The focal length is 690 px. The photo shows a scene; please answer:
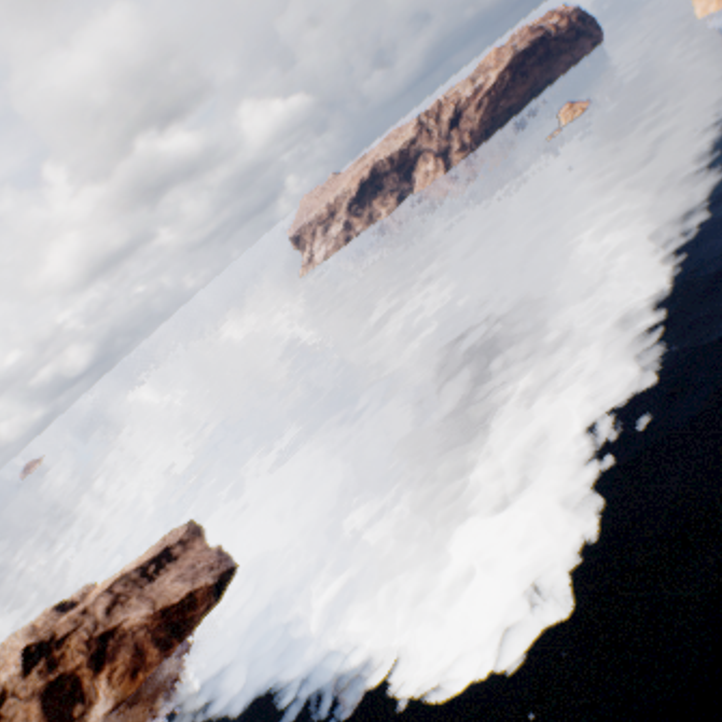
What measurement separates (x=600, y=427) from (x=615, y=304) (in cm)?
1767

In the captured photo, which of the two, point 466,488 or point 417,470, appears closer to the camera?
point 466,488

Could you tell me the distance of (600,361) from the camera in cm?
5832

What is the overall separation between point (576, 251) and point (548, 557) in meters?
46.4

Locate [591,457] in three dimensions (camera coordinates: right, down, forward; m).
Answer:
(16.13, 6.97, 48.73)

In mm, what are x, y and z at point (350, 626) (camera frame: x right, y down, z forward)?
(-846, 20203, 51294)

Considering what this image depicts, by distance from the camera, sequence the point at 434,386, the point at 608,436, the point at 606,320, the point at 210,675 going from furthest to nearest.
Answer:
the point at 434,386 → the point at 606,320 → the point at 210,675 → the point at 608,436

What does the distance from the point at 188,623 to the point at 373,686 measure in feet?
100

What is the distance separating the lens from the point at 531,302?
77.5m

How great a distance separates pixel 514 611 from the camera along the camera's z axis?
137 feet

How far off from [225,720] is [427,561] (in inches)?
795

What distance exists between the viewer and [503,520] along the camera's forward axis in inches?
1952

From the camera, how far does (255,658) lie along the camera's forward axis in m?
56.3

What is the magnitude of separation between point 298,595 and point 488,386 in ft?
87.8

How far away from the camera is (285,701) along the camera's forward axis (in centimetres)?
4912

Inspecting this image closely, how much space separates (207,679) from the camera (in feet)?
192

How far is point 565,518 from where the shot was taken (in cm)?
4544

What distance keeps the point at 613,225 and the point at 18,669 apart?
78.7m

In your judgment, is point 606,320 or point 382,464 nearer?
point 606,320

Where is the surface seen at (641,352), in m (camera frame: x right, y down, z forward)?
(22.05, -0.48, 55.37)

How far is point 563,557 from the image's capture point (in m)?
42.7

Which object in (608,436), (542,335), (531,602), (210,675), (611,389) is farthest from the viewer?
(542,335)

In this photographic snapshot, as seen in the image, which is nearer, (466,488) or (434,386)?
(466,488)
